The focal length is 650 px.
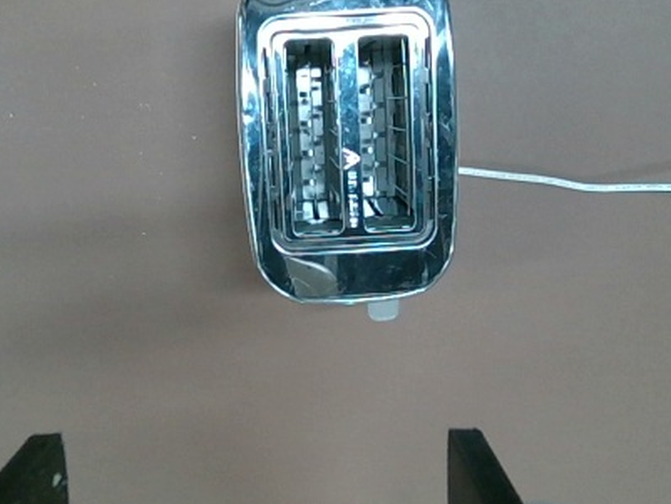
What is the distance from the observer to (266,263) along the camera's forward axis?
47.8cm

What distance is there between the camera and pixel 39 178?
24.59 inches

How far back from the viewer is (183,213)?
641 mm

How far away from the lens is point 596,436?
0.723 metres

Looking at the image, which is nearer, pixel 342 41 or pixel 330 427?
pixel 342 41

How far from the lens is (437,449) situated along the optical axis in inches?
28.17

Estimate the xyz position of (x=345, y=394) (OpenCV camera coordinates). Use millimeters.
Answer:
(9, 149, 695)

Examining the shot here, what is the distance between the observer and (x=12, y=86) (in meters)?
0.603

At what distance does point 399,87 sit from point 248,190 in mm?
131

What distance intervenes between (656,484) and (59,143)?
728 millimetres

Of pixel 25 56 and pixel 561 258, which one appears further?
pixel 561 258

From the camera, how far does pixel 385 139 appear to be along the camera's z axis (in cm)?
47.2

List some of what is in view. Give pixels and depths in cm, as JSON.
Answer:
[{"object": "toaster", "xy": [343, 129], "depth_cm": 45.6}]

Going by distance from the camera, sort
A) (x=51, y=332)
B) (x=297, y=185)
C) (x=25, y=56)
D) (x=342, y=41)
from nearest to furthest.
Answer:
1. (x=342, y=41)
2. (x=297, y=185)
3. (x=25, y=56)
4. (x=51, y=332)

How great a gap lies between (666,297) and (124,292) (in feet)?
1.837

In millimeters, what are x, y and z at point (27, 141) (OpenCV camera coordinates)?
(-304, -109, 616)

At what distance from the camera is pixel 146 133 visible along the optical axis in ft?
2.037

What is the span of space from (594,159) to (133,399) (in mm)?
534
